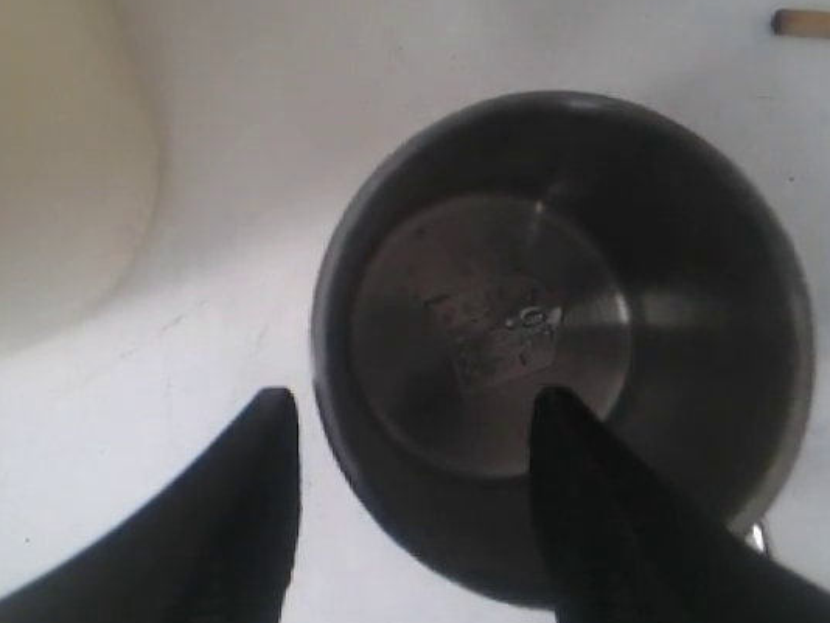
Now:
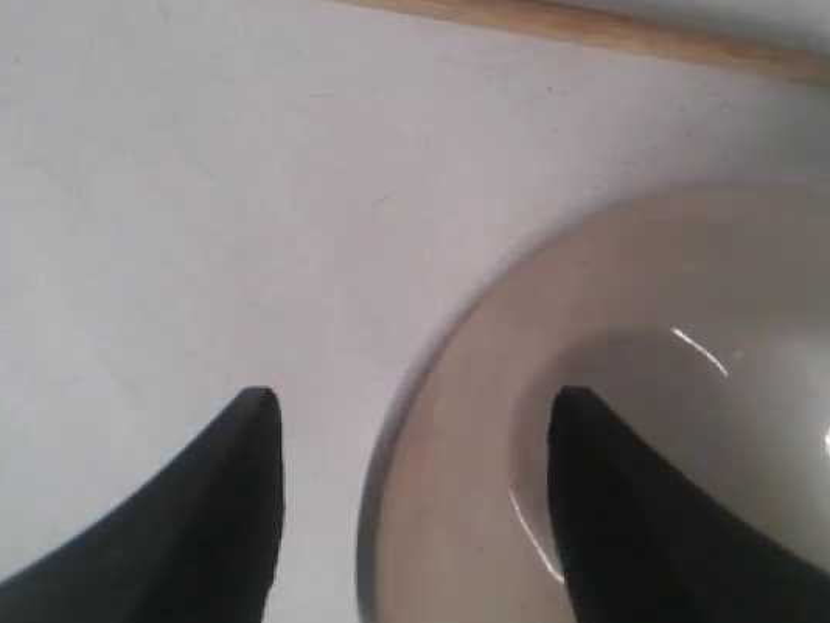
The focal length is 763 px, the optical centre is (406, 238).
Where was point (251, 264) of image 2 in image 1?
out of view
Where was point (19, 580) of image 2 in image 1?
on the gripper
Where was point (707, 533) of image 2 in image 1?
on the gripper
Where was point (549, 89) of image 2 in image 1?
out of view
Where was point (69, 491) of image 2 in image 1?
out of view
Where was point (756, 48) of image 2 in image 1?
out of view
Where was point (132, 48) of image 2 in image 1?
out of view
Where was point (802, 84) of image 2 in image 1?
out of view
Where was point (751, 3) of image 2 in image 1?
out of view
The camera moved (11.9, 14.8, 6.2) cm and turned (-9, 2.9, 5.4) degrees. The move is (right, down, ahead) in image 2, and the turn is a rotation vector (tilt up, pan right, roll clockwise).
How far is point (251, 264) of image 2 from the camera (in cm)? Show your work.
Match in image 1: out of view, so can't triangulate
Depth ≈ 15.6 cm
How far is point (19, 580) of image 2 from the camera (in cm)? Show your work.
Match in image 1: it moves with the camera, so can't triangulate
Depth ≈ 6.9 cm
